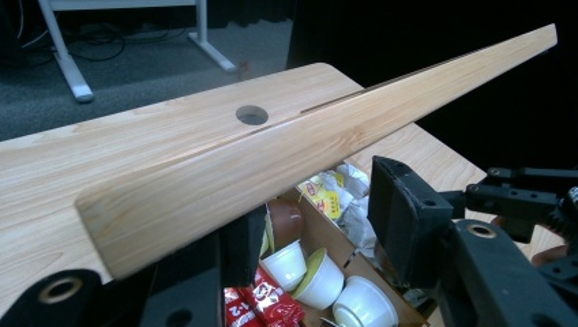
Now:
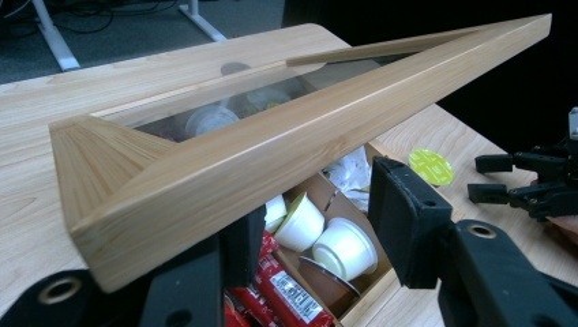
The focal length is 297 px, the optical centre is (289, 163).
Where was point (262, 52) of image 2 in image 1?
[275, 94]
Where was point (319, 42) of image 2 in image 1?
[330, 82]
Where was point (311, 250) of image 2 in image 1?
[331, 309]
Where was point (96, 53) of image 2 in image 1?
[108, 80]
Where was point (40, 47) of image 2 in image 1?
[55, 74]
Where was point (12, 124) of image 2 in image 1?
[41, 175]
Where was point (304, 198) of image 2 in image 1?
[325, 255]
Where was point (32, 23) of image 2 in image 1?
[48, 52]
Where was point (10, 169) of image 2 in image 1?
[38, 223]
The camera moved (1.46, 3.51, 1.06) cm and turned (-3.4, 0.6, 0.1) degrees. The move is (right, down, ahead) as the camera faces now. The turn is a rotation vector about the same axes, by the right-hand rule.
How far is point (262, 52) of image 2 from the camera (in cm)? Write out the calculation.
Same point in image 1: (275, 94)
Lens distortion: small
Corrected for the turn = (275, 94) rotated by (3.4, -0.6, -0.1) degrees = (271, 75)
Shift in y = 75 - 52 = 23 px
Pixels from centre = 75 - 163 = -88 px
Depth = (focal length * move down - pixels from centre * move ahead) / shift = (297 * 3.51 - (-88) * 1.06) / 23 = (1042.47 - (-93.28)) / 23 = 1135.75 / 23 = 49.4 cm
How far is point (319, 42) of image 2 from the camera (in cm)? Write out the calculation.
Same point in image 1: (330, 82)
Lens distortion: small
Corrected for the turn = (330, 82) rotated by (3.4, -0.6, -0.1) degrees = (327, 63)
Shift in y = 63 - 42 = 21 px
Pixels from centre = 63 - 163 = -100 px
Depth = (focal length * move down - pixels from centre * move ahead) / shift = (297 * 3.51 - (-100) * 1.06) / 21 = (1042.47 - (-106)) / 21 = 1148.47 / 21 = 54.7 cm
